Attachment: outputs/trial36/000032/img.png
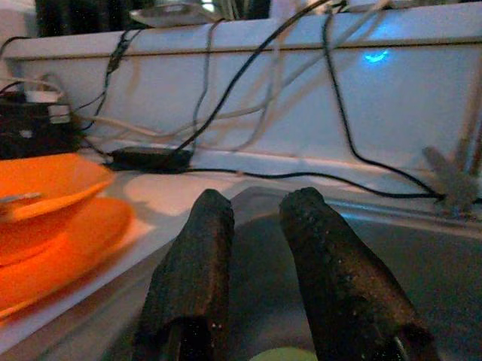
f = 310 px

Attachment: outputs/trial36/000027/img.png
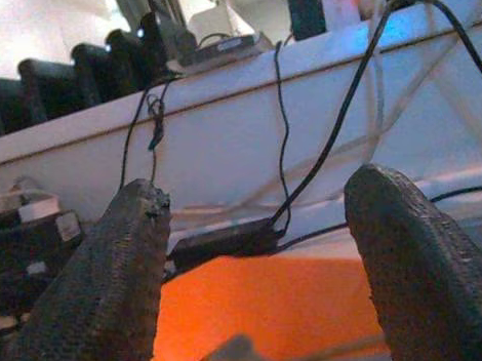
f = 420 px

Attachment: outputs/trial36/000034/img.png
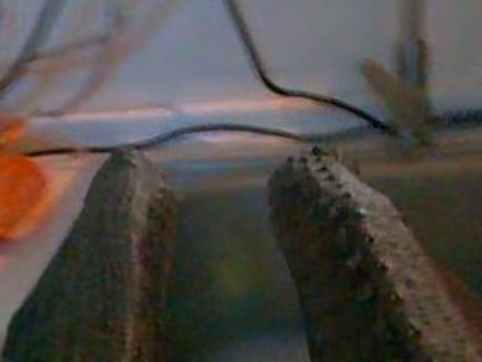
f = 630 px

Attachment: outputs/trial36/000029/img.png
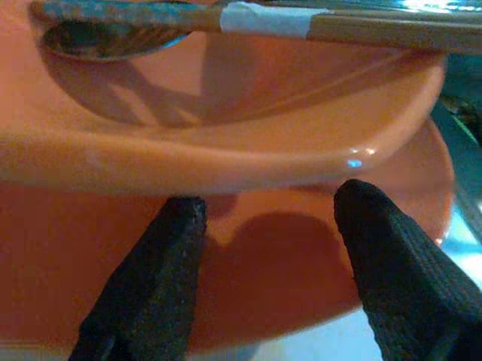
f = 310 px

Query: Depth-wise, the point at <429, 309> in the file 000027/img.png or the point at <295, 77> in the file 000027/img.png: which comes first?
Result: the point at <429, 309> in the file 000027/img.png
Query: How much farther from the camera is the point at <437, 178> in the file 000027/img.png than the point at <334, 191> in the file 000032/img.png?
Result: 0.073 m
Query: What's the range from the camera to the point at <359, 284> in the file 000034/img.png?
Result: approx. 0.074 m
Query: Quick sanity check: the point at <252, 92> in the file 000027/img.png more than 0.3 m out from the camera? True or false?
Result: true
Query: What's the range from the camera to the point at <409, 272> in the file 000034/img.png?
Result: approx. 0.071 m
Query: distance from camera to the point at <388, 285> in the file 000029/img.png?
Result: approx. 0.069 m
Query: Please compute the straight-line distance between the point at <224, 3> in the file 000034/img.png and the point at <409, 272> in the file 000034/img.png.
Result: approx. 0.503 m
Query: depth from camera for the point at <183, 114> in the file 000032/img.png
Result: approx. 0.520 m
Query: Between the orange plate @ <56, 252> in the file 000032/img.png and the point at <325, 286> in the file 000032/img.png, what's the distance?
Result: approx. 0.264 m
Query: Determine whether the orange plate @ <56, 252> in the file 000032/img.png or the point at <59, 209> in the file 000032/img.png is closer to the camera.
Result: the point at <59, 209> in the file 000032/img.png
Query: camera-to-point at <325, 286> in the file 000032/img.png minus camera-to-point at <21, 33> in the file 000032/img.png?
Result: approx. -0.637 m
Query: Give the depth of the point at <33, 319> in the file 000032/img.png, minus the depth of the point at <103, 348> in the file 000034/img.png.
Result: 0.124 m
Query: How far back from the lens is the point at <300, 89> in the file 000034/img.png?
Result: approx. 0.574 m
